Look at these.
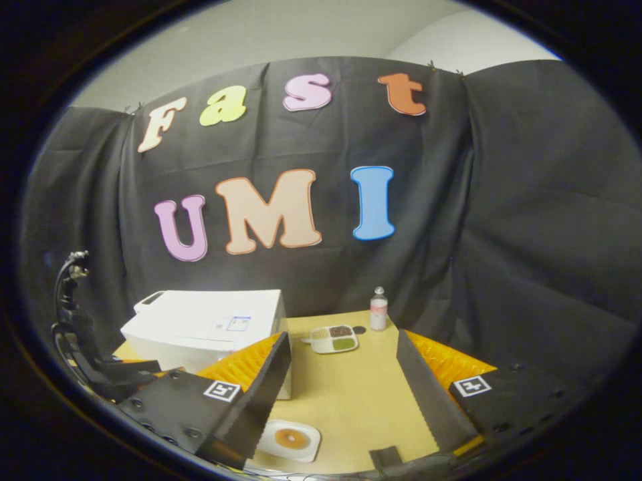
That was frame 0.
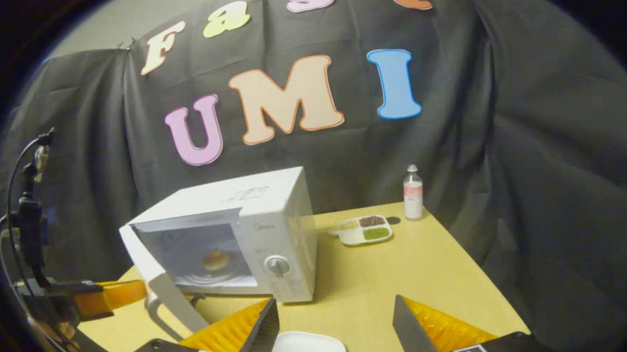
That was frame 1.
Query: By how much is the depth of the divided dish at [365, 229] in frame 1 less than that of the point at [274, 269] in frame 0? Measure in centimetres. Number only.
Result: 12.9
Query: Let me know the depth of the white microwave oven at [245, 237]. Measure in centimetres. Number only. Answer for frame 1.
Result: 38.7
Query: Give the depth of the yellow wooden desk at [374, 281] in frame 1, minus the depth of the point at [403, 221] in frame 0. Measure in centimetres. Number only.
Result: -31.3
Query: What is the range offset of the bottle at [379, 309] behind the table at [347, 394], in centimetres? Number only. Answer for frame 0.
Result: 24.0
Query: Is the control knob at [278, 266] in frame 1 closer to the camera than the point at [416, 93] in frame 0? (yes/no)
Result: yes
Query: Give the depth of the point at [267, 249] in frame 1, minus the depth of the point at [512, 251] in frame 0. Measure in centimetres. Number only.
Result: -12.0
